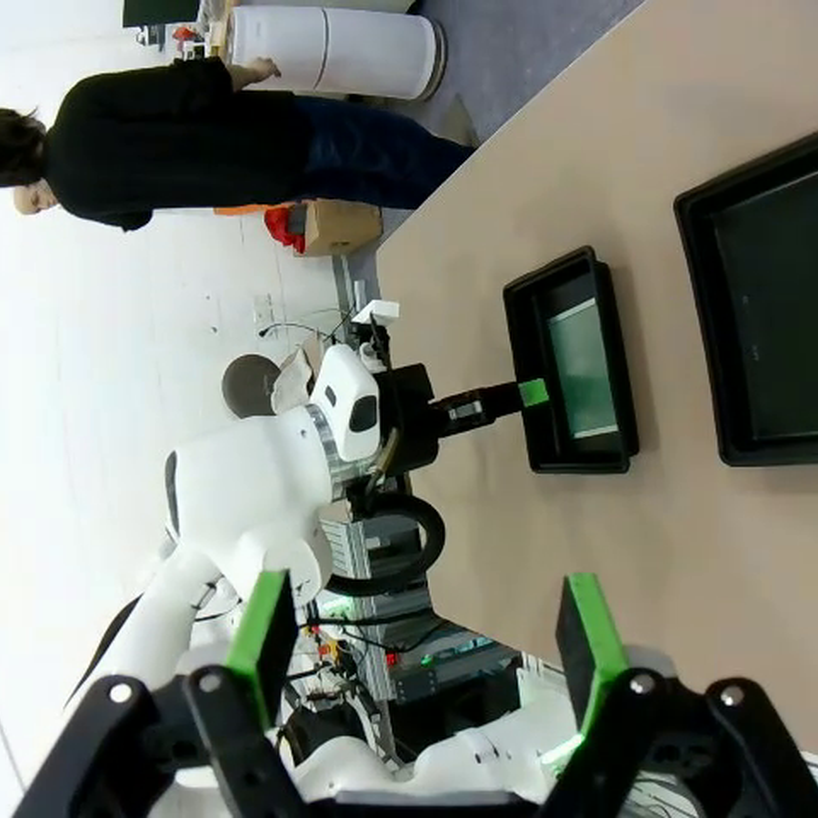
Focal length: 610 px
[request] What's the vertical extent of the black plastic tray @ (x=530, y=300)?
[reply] ~2.7 cm.
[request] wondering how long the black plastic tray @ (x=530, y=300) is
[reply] ~19.0 cm.
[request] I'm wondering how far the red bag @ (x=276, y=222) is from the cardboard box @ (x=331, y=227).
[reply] ~47.2 cm.
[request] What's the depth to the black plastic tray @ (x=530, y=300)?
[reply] ~59.6 cm.
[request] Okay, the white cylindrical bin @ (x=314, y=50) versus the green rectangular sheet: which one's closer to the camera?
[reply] The green rectangular sheet.
